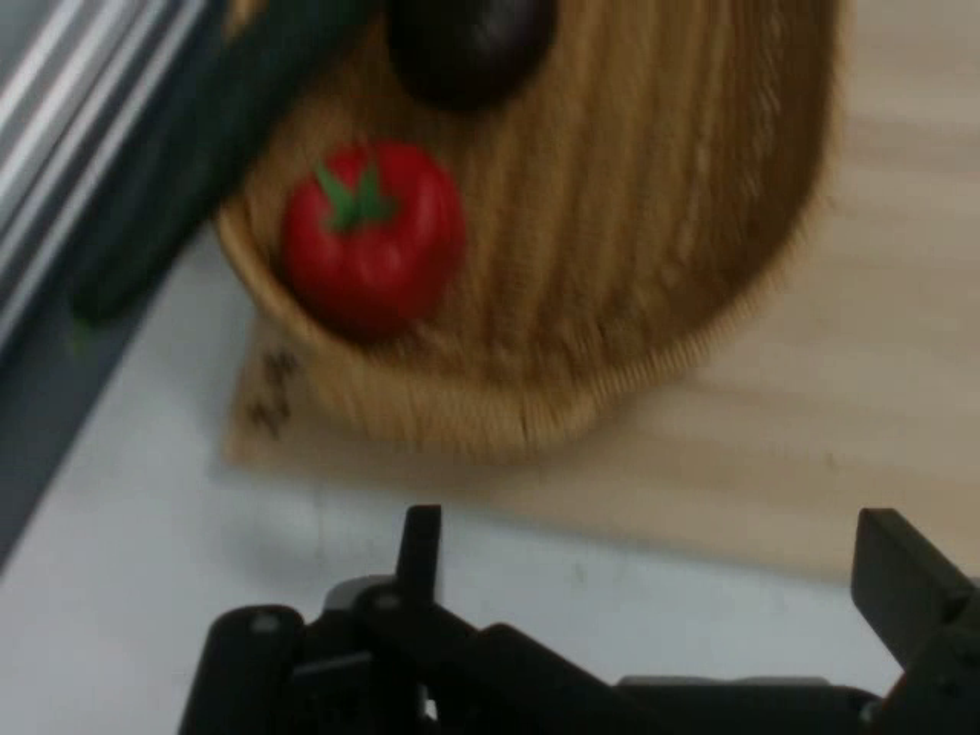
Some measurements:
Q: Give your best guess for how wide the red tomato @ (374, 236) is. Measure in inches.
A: 3.3 in
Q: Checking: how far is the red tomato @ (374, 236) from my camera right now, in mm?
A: 386 mm
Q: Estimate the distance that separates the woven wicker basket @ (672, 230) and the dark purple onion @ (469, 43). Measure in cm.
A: 12.4 cm
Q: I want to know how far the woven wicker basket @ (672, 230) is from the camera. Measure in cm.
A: 42.8 cm
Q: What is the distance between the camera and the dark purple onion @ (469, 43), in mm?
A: 410 mm
